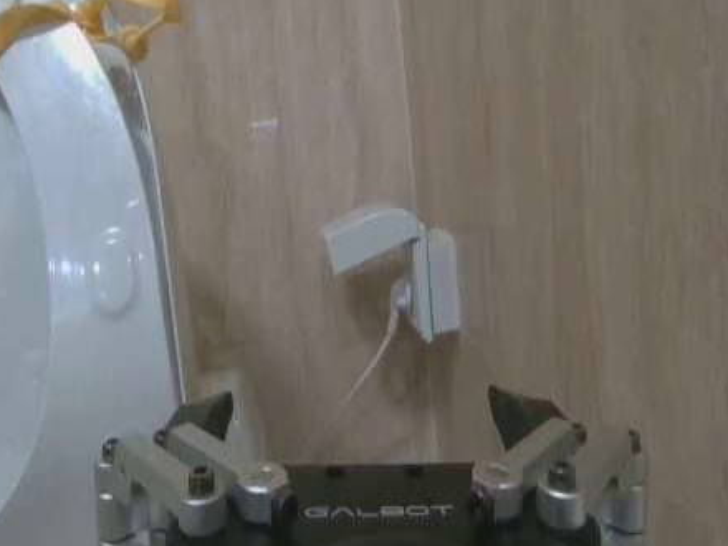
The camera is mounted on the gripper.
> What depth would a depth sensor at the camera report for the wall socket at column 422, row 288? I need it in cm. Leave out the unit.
66.3
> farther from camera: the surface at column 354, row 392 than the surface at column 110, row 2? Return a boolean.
True
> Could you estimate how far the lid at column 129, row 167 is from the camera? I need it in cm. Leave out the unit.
40.7
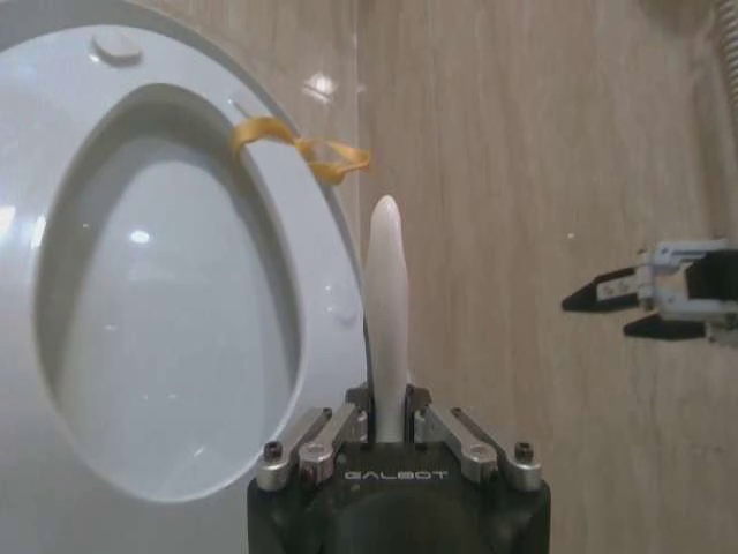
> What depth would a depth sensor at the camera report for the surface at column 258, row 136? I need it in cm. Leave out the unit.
43.8
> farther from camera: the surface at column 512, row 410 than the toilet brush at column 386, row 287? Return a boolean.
True
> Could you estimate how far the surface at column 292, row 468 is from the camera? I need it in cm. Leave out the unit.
11.9
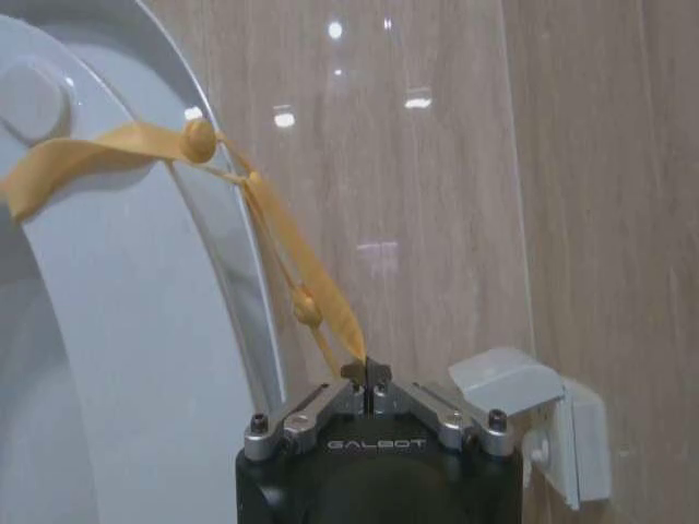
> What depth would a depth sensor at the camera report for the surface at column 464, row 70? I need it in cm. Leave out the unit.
56.7
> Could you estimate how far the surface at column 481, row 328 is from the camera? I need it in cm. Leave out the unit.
56.0
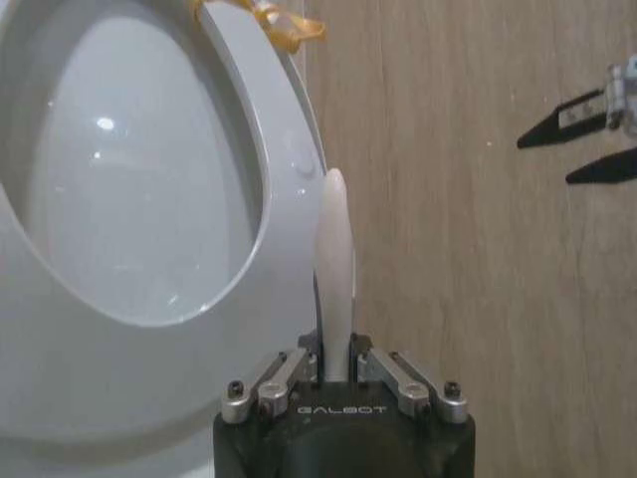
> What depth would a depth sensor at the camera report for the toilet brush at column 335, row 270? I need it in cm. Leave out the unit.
17.1
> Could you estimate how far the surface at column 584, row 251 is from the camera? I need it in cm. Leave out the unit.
43.9
